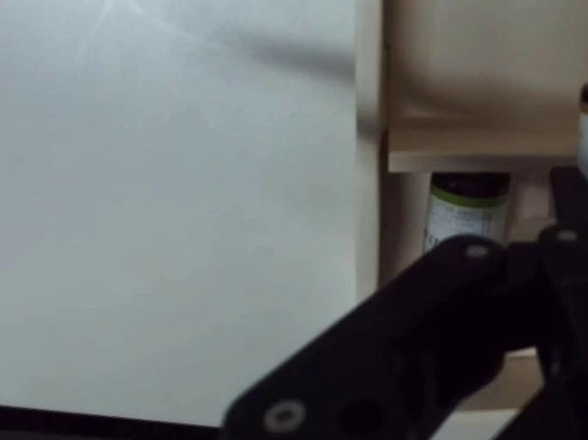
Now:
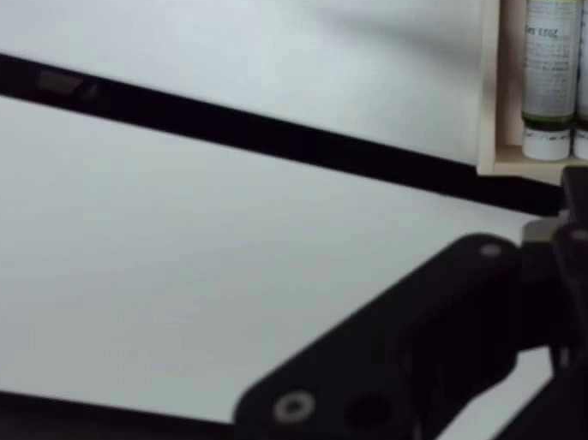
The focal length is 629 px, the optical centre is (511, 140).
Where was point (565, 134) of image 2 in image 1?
hidden
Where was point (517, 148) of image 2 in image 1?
hidden
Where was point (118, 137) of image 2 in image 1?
out of view
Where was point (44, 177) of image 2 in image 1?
out of view
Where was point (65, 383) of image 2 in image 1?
out of view
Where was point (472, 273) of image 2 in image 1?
on the gripper
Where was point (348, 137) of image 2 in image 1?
[90, 414]
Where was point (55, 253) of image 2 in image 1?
out of view
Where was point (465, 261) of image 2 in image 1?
on the gripper
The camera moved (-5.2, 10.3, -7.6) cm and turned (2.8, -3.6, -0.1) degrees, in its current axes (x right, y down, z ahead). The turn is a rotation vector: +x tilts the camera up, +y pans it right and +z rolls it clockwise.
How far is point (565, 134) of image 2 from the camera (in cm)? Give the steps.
Match in image 1: hidden, so can't triangulate
Depth by eye ≈ 28.7 cm
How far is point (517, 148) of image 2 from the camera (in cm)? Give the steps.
Match in image 1: hidden, so can't triangulate
Depth by eye ≈ 29.7 cm
